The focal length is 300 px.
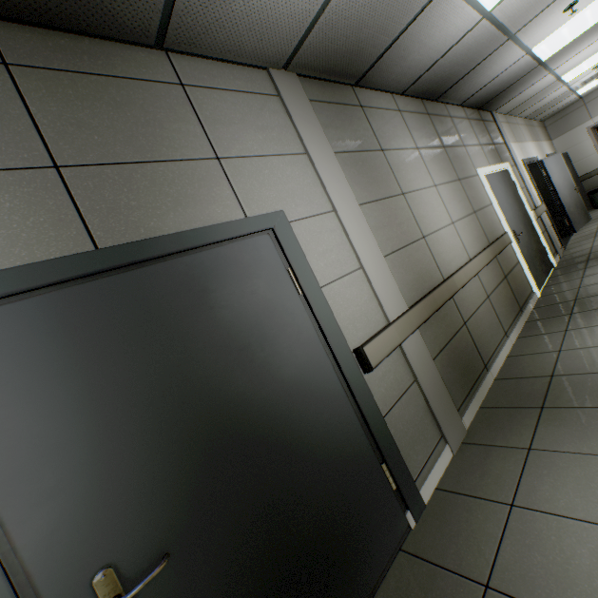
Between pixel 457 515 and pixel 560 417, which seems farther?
pixel 560 417

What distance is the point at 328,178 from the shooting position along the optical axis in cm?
238

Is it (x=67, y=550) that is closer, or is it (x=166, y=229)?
(x=67, y=550)

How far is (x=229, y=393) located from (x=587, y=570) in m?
1.77

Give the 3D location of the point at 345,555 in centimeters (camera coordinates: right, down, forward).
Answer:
(25, 135, 160)

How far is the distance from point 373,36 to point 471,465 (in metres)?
3.43

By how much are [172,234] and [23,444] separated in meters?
0.99

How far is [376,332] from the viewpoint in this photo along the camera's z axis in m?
2.26

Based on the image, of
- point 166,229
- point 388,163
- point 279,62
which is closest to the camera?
point 166,229

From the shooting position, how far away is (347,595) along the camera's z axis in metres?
1.54

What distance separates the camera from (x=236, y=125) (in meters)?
2.01

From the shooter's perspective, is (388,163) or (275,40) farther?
(388,163)

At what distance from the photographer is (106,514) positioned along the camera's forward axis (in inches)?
42.9

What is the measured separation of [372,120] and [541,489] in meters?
3.32

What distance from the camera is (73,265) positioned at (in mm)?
1235

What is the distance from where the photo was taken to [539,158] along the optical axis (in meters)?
8.02

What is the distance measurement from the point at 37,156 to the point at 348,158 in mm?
2170

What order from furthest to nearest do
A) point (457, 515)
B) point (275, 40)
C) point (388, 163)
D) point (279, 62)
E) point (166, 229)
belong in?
1. point (388, 163)
2. point (279, 62)
3. point (275, 40)
4. point (457, 515)
5. point (166, 229)

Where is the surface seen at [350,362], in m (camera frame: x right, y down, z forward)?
(0.34, 0.42, 1.98)

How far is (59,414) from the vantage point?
43.0 inches

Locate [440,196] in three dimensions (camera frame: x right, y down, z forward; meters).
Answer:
(1.69, -1.22, 3.62)

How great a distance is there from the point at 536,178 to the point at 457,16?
6.80m

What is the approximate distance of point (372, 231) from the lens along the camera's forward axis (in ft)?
8.48
